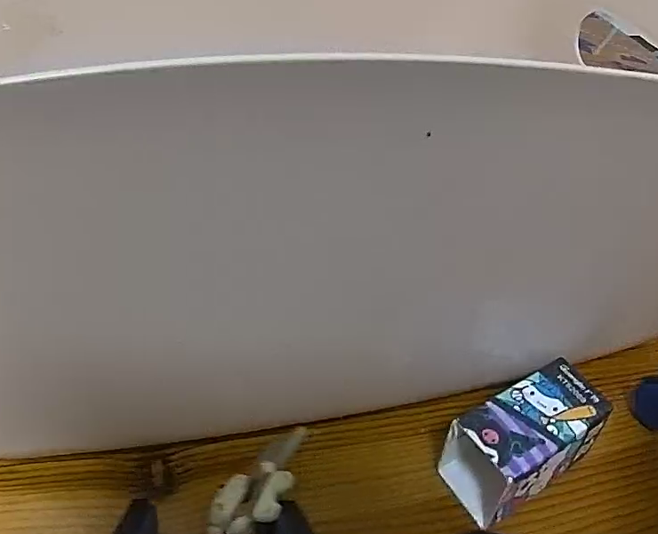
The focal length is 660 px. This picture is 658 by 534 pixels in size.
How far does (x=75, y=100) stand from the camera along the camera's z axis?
0.292 feet

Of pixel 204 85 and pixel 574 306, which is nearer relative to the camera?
pixel 204 85

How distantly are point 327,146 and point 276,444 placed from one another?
94 millimetres

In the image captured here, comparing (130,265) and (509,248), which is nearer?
(130,265)

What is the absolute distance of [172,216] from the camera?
0.11m

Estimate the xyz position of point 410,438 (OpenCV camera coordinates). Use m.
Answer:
(0.024, 0.049, 0.188)

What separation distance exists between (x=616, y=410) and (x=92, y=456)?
0.17 meters

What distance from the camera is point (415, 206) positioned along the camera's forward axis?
4.96 inches

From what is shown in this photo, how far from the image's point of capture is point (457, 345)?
0.556 feet

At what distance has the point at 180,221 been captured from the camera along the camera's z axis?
0.366 feet

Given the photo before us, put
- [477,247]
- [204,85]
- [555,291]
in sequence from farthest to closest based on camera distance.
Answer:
[555,291]
[477,247]
[204,85]

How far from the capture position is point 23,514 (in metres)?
0.15

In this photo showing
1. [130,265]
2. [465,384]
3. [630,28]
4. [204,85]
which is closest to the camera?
[204,85]

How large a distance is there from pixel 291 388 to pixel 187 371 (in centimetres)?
2.9

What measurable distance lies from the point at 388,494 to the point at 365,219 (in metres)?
0.09

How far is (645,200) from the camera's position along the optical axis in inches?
5.94

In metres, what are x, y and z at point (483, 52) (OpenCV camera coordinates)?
(0.083, -0.113, 0.332)

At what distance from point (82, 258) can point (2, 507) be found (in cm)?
8.8

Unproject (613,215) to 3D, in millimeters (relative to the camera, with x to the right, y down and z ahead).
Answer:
(69, -14, 151)

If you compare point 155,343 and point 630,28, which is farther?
point 630,28

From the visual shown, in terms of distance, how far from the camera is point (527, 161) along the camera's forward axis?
0.13 metres

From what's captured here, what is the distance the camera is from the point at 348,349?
0.15 metres

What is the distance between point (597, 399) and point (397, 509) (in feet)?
0.23
